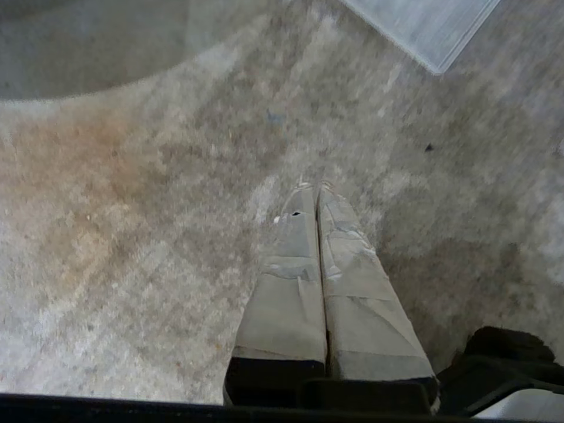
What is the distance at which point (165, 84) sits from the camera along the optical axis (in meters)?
0.562

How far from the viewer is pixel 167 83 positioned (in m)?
0.562

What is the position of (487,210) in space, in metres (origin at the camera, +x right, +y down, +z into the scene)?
(0.312, -0.002, 0.578)

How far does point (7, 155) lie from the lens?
555 millimetres

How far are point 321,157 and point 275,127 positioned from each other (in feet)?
0.265

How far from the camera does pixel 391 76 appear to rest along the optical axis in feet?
1.882

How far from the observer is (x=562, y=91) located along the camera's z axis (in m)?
0.583

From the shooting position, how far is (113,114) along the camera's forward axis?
0.560 meters

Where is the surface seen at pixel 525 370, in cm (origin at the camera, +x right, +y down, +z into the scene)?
(23.5, 15.3, 36.4)

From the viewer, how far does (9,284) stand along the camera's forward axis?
55.4cm

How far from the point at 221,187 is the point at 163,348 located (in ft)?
0.833

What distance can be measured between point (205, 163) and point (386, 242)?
295 mm

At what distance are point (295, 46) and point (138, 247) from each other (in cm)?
37.9

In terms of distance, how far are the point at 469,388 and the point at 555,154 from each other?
417mm

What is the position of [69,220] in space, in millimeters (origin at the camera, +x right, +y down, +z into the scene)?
(-314, 14, 556)

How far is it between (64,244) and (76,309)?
0.098m

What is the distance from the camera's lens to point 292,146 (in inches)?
22.40

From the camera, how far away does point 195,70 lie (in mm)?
564
